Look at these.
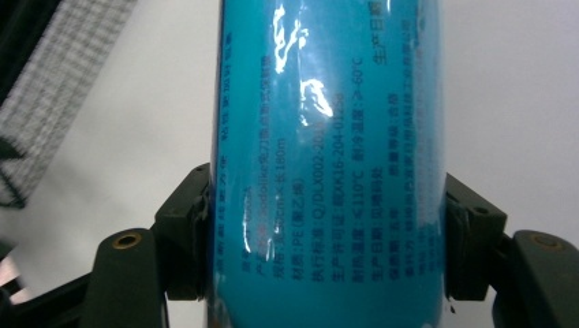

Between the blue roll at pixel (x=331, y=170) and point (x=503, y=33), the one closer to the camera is the blue roll at pixel (x=331, y=170).
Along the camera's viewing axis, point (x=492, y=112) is 15.8 cm out.
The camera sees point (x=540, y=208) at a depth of 14.1 cm.
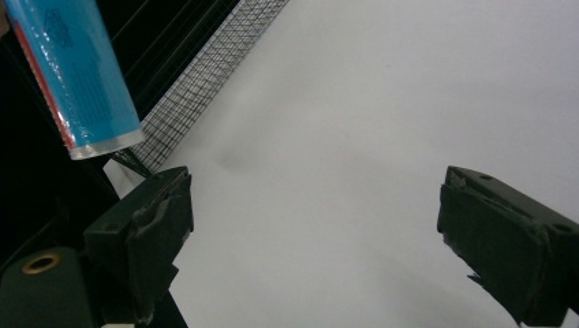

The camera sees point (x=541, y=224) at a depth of 6.0 cm.
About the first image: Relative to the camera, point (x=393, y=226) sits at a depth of 5.9 cm.
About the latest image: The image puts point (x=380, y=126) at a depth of 23.8 cm.
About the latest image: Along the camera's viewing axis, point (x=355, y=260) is 19.5 cm out.
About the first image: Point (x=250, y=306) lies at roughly 6.1 cm from the camera.
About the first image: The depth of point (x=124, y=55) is 31.2 cm.
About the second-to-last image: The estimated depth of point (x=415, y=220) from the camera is 6.1 cm.
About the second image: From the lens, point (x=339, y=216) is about 21.8 cm away.
